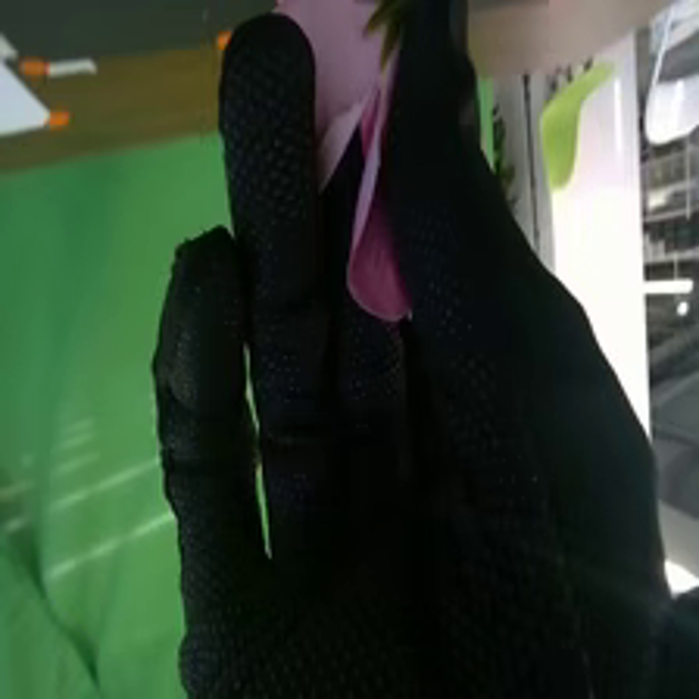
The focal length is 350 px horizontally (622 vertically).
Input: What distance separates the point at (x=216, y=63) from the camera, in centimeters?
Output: 26 centimeters.
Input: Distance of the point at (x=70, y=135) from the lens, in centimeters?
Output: 27 centimeters.
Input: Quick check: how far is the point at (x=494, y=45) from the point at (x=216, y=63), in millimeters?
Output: 269 millimeters.
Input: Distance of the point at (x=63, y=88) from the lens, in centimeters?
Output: 22 centimeters.
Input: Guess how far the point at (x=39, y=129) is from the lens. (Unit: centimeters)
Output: 25 centimeters.
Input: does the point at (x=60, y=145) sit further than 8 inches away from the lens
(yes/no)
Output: Yes.
